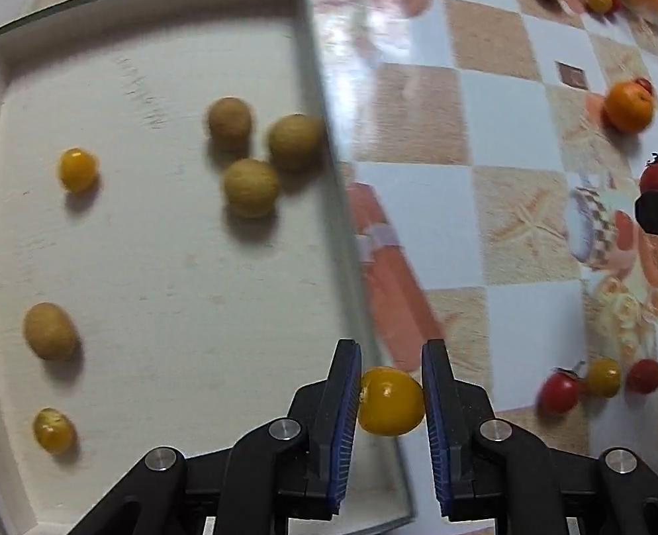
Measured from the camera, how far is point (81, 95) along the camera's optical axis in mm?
192

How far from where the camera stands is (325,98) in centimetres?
17.2

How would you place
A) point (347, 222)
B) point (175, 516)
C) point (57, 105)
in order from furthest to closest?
point (57, 105) > point (347, 222) > point (175, 516)

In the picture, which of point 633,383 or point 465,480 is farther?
point 633,383

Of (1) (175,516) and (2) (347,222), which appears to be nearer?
(1) (175,516)

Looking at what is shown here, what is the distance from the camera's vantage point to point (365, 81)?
21.3 cm

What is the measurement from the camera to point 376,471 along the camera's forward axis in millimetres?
178

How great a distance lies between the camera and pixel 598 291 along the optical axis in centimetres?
20.2

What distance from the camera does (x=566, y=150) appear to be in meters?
0.216

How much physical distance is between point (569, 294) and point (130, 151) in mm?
251

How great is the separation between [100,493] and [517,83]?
339mm

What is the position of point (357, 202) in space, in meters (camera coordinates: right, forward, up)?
(0.014, 0.201, 0.032)

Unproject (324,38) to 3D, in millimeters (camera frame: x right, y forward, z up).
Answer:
(-7, 217, 136)

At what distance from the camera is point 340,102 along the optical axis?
210mm

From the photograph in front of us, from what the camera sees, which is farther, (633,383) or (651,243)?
(651,243)

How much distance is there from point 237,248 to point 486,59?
0.625 ft

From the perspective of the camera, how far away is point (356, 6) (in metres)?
0.223

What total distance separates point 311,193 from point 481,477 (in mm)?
155

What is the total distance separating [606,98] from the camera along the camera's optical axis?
213 mm

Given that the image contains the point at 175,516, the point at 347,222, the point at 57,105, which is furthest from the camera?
the point at 57,105

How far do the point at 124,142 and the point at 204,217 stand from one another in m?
0.065

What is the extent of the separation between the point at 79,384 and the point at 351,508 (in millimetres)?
143

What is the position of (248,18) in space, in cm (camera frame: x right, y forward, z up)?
(-5.4, 21.1, 14.8)
